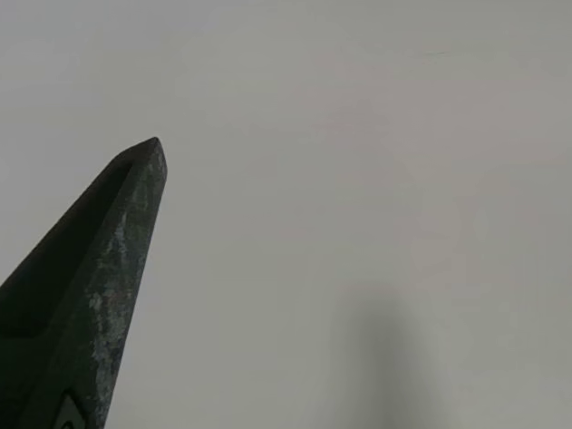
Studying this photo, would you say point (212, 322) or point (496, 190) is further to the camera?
point (496, 190)

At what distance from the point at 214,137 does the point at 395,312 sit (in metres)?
0.120

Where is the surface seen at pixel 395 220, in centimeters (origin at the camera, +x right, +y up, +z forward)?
(4.3, -0.2, 22.8)

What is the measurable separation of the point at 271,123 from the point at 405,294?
10.9 centimetres

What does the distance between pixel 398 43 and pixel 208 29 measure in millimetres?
108

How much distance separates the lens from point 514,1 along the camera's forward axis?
0.331 metres

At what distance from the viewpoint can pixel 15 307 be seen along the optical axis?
0.082 m

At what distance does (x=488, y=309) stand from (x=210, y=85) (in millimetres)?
176

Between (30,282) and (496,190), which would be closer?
(30,282)

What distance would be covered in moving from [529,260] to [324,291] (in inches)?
3.00

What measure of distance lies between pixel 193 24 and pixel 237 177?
0.433 feet

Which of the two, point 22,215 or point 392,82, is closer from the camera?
point 22,215

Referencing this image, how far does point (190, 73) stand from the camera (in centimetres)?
30.4

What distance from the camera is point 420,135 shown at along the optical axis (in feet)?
0.852

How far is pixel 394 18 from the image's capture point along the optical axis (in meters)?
0.328

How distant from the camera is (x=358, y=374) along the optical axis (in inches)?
7.38

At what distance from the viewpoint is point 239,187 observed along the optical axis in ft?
0.809

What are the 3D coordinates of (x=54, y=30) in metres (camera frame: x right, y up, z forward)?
(-0.134, 0.107, 0.345)

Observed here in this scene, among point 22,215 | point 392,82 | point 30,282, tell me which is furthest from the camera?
point 392,82

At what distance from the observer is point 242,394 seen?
0.187 metres

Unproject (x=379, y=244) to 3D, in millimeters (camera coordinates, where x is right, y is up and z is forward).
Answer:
(36, -11, 221)

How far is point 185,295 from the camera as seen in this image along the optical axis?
0.214 m

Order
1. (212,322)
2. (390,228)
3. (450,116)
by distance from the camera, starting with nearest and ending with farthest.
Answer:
(212,322) < (390,228) < (450,116)
